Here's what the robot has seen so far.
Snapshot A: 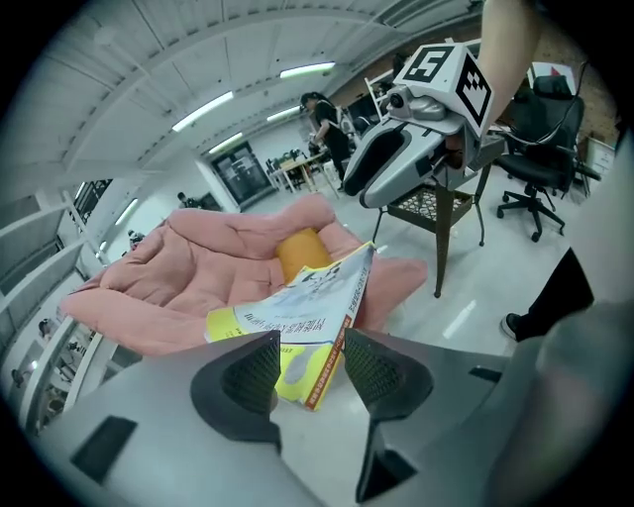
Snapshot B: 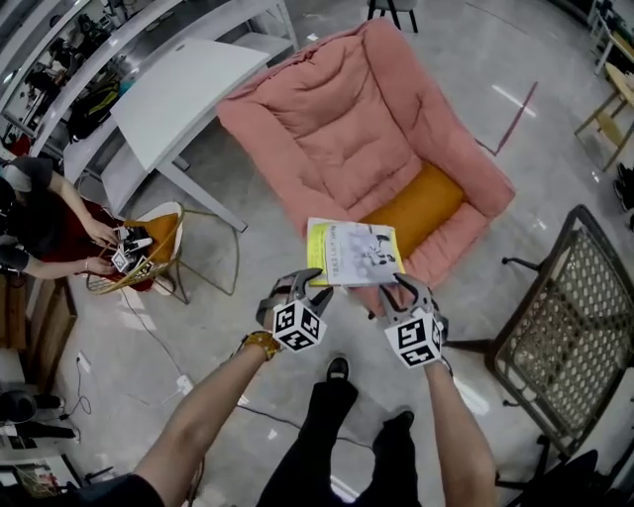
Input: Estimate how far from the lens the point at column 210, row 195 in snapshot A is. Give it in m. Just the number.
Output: 3.82
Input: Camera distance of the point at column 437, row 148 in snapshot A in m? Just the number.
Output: 0.09
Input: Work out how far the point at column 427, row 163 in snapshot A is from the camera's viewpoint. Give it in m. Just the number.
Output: 0.11
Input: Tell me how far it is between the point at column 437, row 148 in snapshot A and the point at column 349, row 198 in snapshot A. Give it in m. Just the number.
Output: 2.24
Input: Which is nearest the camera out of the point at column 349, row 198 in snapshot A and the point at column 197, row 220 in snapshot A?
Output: point at column 197, row 220 in snapshot A
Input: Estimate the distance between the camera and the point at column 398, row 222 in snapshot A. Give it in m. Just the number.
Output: 1.24
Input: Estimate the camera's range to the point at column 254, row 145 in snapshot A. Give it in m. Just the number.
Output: 4.50
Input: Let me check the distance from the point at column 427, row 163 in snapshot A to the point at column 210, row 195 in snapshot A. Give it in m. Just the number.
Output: 5.26
